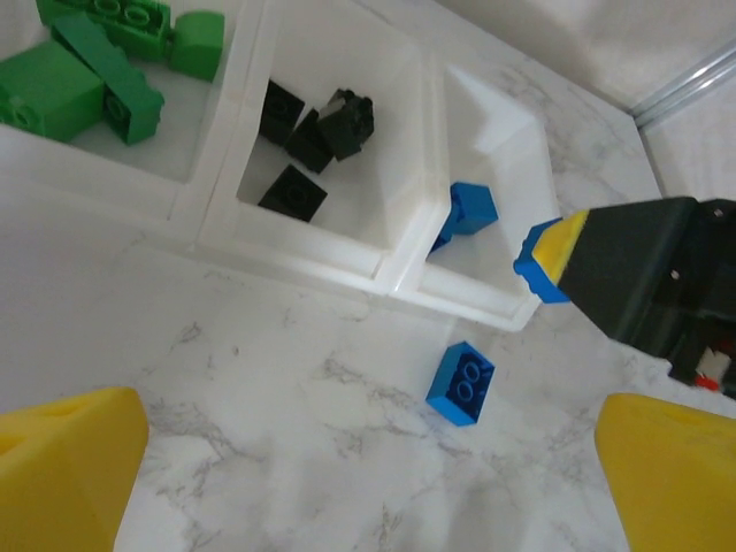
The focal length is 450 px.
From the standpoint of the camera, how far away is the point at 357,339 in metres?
0.299

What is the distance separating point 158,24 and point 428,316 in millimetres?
266

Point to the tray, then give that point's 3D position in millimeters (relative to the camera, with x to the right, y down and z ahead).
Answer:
(289, 259), at (-44, -8, 258)

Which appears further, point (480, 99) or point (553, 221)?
point (480, 99)

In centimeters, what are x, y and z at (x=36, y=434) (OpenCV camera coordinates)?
(-5.3, 2.6, 7.2)

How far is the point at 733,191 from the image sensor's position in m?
0.629

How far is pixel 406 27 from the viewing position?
0.473 meters

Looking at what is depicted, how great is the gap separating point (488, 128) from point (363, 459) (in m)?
0.285

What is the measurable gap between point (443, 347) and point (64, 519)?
0.284m

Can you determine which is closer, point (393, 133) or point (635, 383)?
point (393, 133)

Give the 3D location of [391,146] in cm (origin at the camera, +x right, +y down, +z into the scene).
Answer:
(1.8, -9.1, 32.0)

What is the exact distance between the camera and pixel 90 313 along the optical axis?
0.736ft

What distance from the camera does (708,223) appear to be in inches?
6.41

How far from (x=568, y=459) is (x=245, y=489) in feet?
0.860

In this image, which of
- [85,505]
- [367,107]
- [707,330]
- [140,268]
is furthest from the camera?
[367,107]

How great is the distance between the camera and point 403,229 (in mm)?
273

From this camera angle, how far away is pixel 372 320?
1.023 ft

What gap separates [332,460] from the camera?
0.260 m
